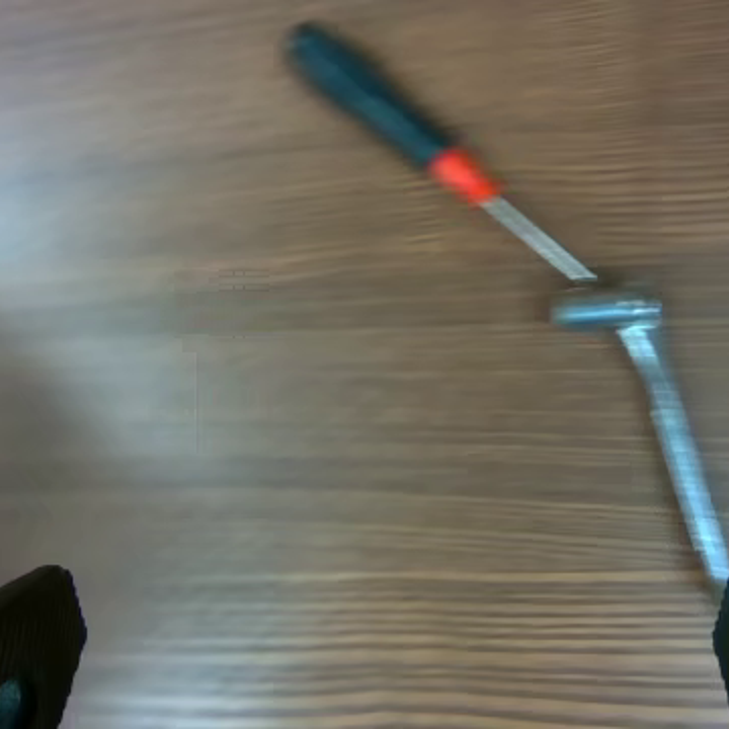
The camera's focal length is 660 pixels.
From the hand camera's perspective, the black-and-red screwdriver at x=337, y=69 is offset from the gripper centerline by 0.069 meters up.
The left-right offset of the black-and-red screwdriver at x=337, y=69 with respect to the end effector is 0.023 meters left.
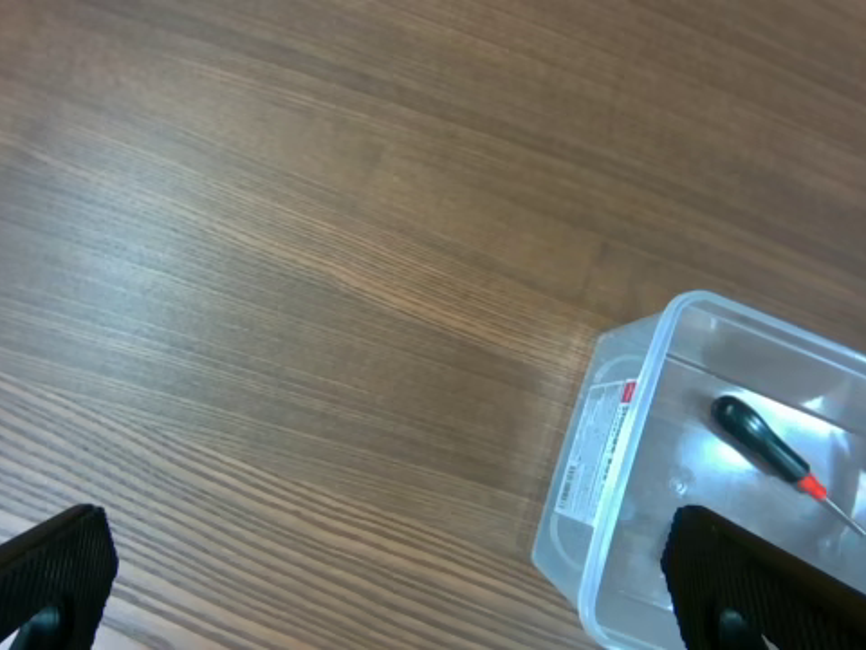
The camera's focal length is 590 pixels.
The left-right offset of the black-and-red screwdriver at x=737, y=416 with respect to the end effector is 0.225 meters right.
